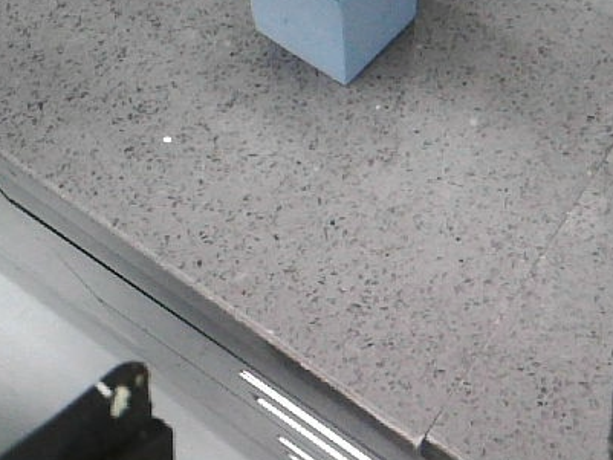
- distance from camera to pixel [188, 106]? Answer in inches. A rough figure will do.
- 15in.
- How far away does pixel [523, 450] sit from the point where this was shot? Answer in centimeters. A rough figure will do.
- 29cm.
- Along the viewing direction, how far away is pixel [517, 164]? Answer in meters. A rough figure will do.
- 0.34m.
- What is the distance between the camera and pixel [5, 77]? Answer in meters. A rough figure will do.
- 0.39m.
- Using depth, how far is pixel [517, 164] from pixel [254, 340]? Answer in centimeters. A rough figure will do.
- 14cm.
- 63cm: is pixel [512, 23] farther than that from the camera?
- No.
